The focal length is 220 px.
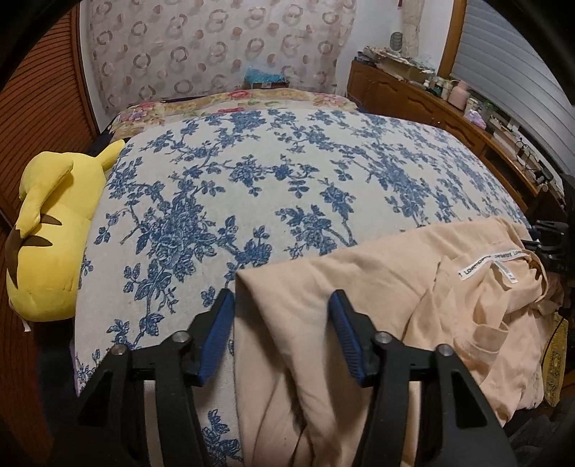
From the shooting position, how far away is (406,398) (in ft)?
0.148

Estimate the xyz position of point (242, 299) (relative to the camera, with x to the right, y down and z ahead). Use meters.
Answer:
(-0.022, 0.033, 0.124)

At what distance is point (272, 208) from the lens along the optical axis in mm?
171

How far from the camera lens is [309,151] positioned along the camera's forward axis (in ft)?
0.737

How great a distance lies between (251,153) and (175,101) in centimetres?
119.5

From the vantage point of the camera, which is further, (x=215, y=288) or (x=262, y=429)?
(x=215, y=288)

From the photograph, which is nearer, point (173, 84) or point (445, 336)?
point (445, 336)

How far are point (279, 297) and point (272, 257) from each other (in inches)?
1.42

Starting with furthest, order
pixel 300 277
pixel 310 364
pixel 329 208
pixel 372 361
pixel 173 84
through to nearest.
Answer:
pixel 173 84, pixel 329 208, pixel 300 277, pixel 310 364, pixel 372 361

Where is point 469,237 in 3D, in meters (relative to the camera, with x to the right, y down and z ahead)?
(0.188, -0.004, 0.164)

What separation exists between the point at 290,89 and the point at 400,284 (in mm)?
1377

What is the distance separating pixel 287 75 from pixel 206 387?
2.154m

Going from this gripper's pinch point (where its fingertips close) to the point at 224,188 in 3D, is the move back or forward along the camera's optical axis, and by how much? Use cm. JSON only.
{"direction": "forward", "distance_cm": 5.1}

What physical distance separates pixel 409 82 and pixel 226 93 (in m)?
1.349

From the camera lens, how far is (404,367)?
57 mm

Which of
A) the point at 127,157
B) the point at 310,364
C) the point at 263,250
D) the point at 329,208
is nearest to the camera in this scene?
the point at 310,364

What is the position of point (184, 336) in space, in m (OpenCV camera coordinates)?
(-0.037, 0.037, 0.074)

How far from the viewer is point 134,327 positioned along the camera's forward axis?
0.356 ft

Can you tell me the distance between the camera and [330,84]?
5.627 feet

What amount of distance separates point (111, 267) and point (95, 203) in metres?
0.367

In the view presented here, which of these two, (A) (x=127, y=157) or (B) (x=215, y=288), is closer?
(B) (x=215, y=288)

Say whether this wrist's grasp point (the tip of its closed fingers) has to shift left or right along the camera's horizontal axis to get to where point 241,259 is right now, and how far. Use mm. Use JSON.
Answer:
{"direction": "left", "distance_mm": 26}

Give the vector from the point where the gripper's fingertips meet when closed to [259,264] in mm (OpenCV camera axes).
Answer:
(-14, -20, 11)

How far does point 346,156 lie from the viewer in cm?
22.7

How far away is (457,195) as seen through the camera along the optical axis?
21.9cm

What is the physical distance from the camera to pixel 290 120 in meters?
0.271

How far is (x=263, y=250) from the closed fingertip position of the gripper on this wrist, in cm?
3.6
